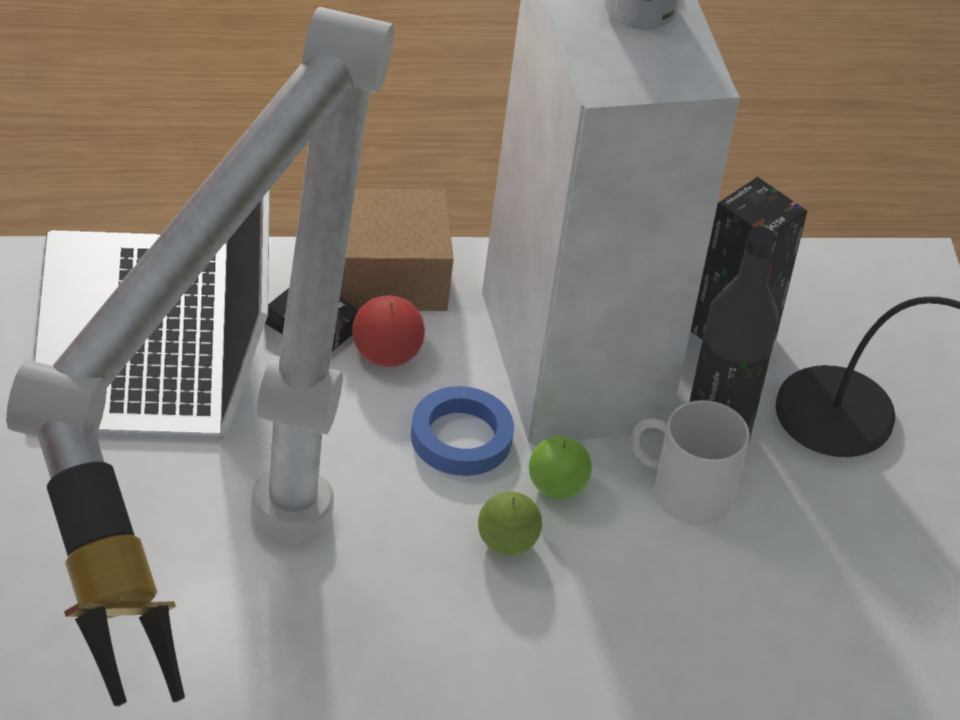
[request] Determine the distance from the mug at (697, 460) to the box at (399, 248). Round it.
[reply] About 0.5 m.
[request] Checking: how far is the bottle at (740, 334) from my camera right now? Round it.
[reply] About 2.9 m.
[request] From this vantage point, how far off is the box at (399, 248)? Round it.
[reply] About 3.1 m.
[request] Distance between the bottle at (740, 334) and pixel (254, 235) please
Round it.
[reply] About 0.5 m.
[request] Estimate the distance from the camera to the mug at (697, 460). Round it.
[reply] About 2.9 m.
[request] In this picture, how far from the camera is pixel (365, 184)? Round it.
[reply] About 4.3 m.
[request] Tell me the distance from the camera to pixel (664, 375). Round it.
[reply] About 3.0 m.
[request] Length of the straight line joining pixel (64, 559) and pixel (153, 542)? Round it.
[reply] About 0.1 m.
